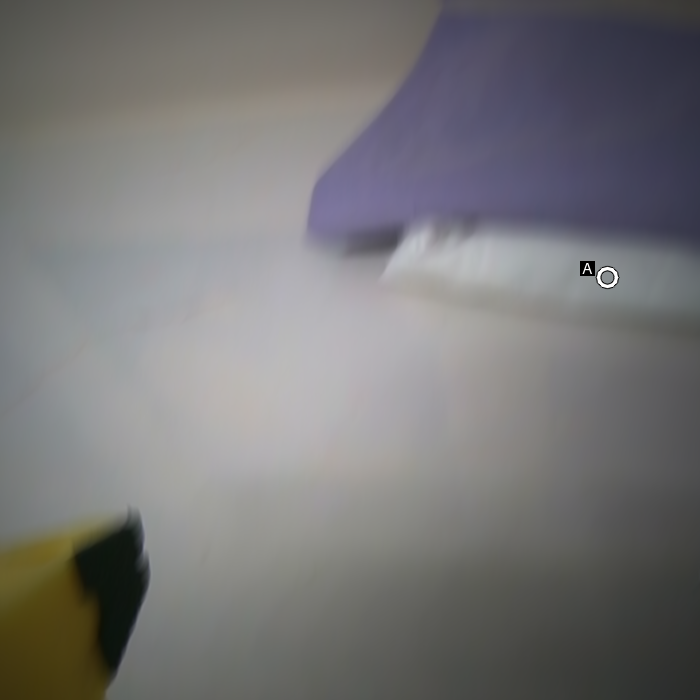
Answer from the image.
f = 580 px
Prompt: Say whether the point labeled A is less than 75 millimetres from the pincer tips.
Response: no

